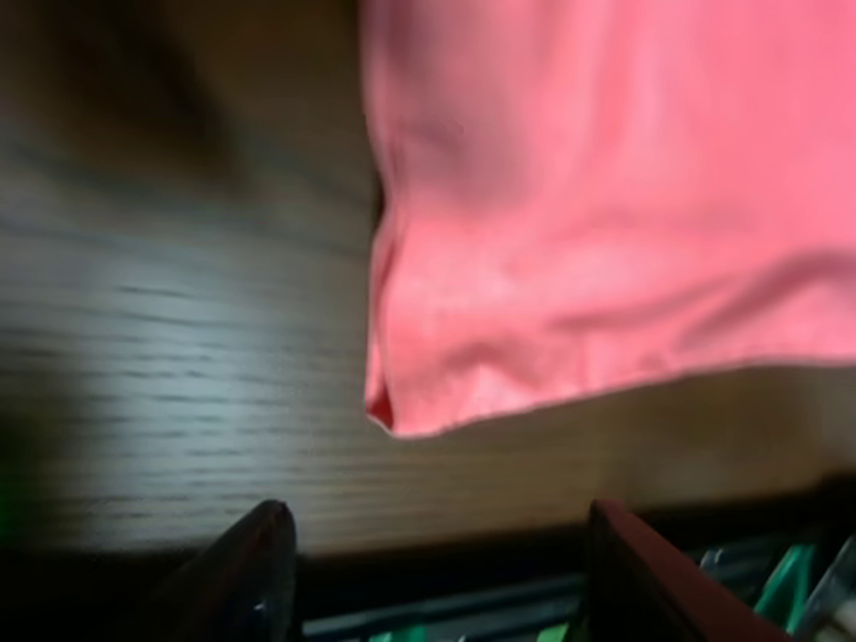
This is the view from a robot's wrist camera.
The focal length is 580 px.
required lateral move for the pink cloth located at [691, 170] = right
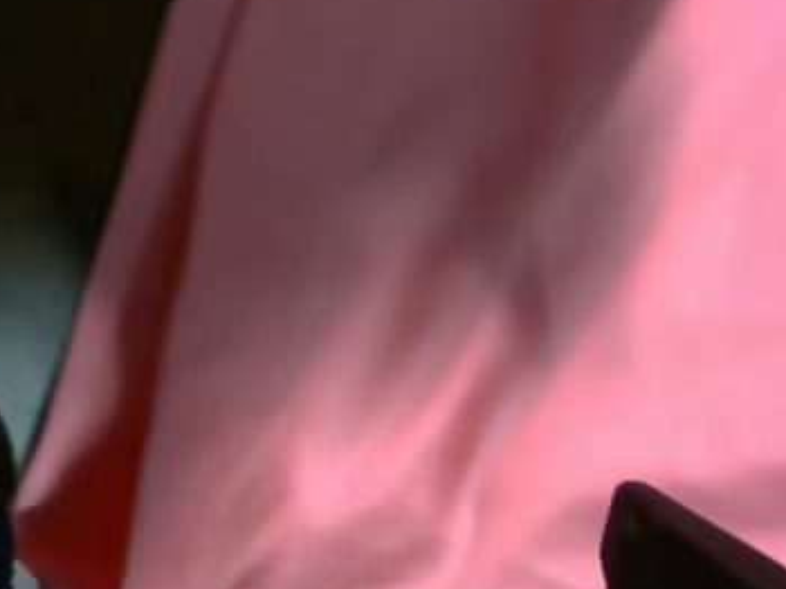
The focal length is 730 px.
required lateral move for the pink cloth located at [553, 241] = right
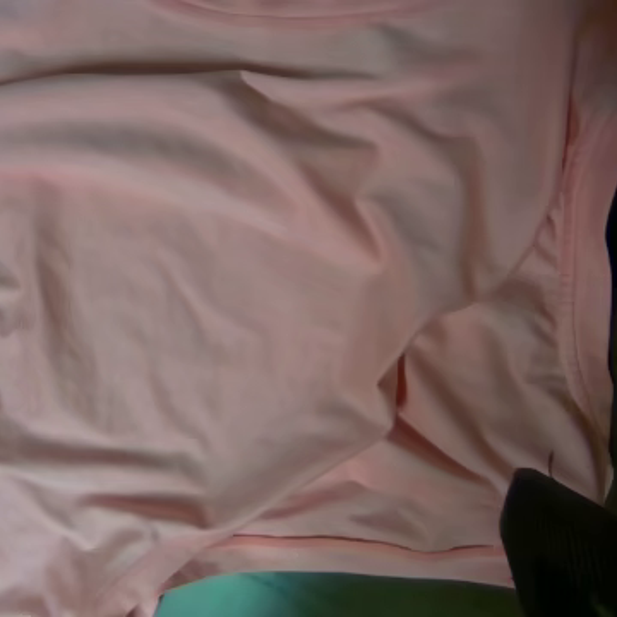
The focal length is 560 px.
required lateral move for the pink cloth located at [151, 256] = left
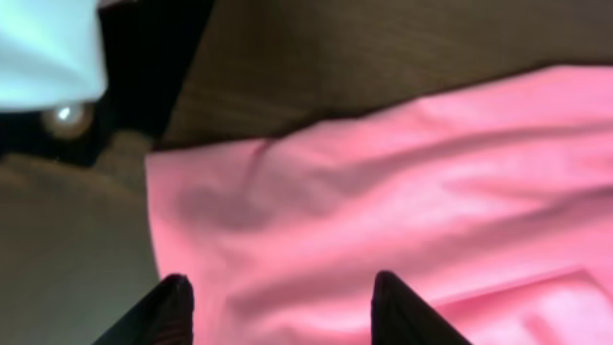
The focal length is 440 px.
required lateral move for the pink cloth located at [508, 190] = right
